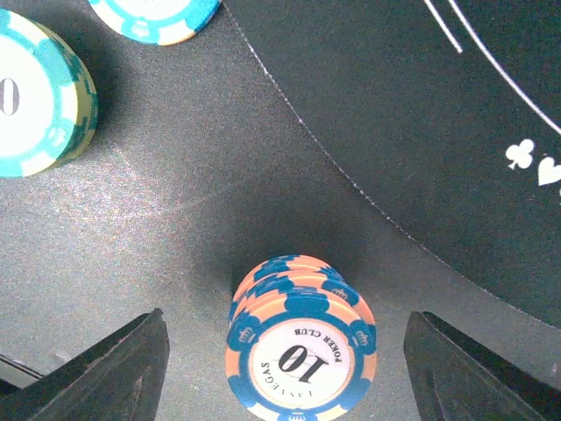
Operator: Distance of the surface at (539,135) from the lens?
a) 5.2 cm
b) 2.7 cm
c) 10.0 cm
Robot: c
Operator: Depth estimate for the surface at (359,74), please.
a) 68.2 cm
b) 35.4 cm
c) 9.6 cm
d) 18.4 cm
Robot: c
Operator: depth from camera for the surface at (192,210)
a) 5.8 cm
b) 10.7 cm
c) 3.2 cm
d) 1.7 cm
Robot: b
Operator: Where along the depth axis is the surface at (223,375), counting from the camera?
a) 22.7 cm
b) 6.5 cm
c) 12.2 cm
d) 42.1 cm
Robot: c
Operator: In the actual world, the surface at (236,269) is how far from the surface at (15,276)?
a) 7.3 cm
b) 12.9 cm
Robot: a
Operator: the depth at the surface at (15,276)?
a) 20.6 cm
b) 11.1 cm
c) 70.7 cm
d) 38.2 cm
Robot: b
